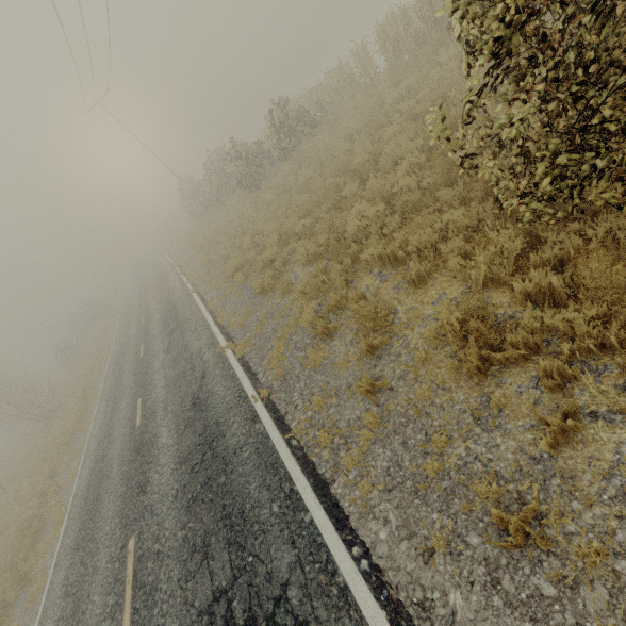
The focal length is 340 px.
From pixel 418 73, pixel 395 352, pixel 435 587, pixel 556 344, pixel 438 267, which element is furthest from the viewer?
pixel 418 73

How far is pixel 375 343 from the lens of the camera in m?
5.35

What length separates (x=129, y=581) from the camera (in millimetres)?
5900

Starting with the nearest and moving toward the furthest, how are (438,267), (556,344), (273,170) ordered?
(556,344) < (438,267) < (273,170)

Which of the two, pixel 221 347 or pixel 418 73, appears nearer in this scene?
pixel 221 347

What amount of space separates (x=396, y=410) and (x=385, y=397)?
282mm

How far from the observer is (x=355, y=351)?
5.79m

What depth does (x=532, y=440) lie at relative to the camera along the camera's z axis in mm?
3255

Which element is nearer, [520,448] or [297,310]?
[520,448]

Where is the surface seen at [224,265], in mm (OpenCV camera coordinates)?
(-4058, -2163, 15501)

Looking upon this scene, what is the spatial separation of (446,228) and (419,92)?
7.04 metres

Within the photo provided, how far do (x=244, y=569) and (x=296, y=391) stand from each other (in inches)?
106

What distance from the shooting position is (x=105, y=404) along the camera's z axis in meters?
15.1

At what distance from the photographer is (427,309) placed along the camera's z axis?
5.22 m

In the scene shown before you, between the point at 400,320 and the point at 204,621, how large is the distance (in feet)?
15.9

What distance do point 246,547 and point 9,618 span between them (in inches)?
400

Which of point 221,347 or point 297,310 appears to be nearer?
point 297,310

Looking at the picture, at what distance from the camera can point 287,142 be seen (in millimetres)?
18893

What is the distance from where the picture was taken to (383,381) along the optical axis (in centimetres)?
475

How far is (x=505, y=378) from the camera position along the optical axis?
378 cm

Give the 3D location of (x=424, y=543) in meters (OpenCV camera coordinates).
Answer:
(1.10, 2.27, 3.37)
